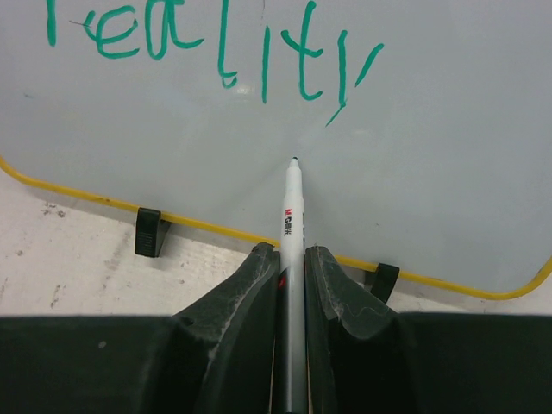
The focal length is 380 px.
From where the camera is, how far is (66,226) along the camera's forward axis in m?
0.261

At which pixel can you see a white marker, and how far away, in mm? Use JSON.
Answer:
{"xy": [292, 207], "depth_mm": 163}

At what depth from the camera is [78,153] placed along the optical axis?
0.227 metres

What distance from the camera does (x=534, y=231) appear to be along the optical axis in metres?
0.199

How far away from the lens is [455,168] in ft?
0.614

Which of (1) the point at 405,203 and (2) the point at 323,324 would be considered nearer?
(2) the point at 323,324

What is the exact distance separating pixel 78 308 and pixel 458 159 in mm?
241

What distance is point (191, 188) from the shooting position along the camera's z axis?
227 millimetres

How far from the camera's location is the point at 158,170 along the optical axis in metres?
0.224

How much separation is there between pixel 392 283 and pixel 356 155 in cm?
8.6

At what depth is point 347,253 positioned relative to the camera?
233mm

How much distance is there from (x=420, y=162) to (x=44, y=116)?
20.8cm

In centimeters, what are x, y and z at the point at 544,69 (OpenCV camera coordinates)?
(11.7, -6.0, 15.4)

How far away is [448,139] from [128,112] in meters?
0.168

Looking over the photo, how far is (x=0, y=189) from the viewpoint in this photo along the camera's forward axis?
0.267 metres

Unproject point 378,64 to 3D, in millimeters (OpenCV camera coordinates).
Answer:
(47, -65, 167)

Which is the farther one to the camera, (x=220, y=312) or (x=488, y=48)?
(x=488, y=48)

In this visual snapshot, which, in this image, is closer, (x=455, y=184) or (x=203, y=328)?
(x=203, y=328)
